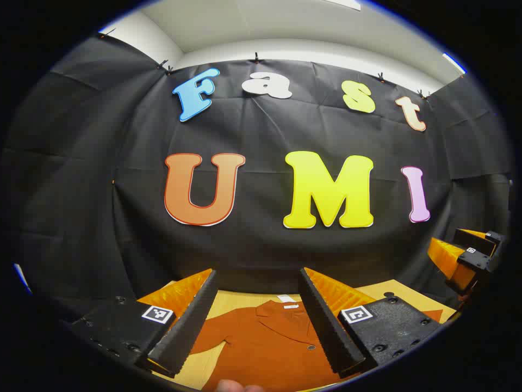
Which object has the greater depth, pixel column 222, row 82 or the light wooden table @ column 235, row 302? Pixel column 222, row 82.
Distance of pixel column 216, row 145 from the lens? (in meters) Its depth is about 0.624 meters.
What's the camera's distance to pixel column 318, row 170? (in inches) Roughly 23.0 inches.
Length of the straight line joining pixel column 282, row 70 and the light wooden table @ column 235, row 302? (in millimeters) About 1197 millimeters apart.
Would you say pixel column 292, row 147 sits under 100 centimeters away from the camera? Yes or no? yes
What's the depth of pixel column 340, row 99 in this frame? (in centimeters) 64.1 centimeters from the camera.
